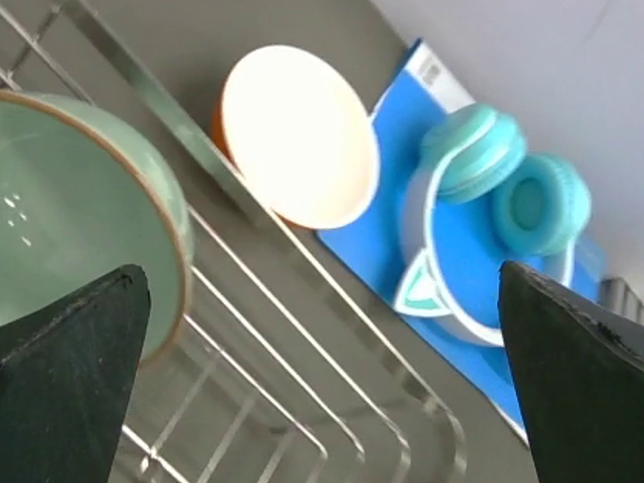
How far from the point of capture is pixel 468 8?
546 mm

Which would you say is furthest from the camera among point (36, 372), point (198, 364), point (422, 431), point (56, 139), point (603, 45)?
point (603, 45)

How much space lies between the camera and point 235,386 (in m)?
0.354

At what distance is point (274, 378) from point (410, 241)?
15.0 centimetres

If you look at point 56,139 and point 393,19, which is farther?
point 393,19

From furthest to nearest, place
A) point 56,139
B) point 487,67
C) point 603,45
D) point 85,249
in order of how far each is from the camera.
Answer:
point 487,67, point 603,45, point 85,249, point 56,139

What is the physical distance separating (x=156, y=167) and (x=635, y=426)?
6.62 inches

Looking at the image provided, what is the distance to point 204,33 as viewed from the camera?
405mm

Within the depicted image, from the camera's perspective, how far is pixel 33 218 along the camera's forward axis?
23.5 cm

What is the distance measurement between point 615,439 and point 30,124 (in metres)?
0.193

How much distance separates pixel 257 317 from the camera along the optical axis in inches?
14.79

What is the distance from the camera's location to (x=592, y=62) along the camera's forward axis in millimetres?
534

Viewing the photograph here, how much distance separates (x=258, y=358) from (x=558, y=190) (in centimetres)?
29.3

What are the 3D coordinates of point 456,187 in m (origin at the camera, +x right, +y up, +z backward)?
(0.105, 0.042, -0.470)

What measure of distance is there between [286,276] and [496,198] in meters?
0.245

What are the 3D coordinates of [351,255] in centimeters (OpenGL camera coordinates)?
(2.1, -1.0, -43.5)

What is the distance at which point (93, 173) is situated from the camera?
0.212 meters

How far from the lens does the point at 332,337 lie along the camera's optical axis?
0.410 m

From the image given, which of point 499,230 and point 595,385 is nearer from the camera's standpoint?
point 595,385

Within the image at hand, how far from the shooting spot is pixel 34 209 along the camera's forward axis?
0.232 metres

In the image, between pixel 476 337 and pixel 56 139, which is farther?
pixel 476 337

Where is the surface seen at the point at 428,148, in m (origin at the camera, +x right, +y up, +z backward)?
(0.085, 0.074, -0.480)

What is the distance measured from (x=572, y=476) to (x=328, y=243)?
323mm
